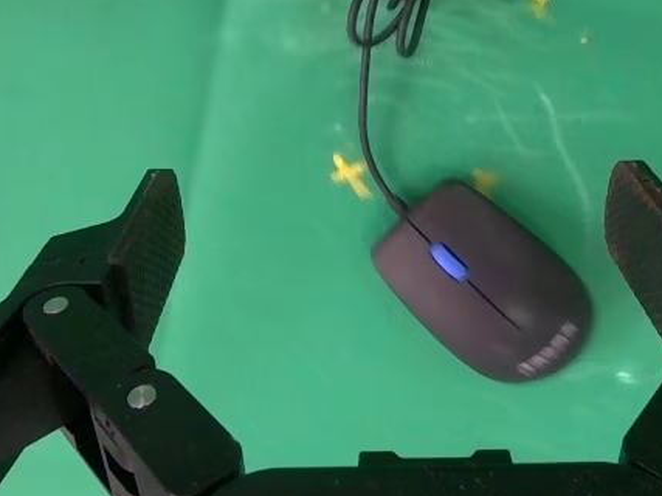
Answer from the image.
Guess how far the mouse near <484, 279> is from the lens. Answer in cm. 28.2 cm.
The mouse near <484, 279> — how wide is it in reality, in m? 0.061 m.
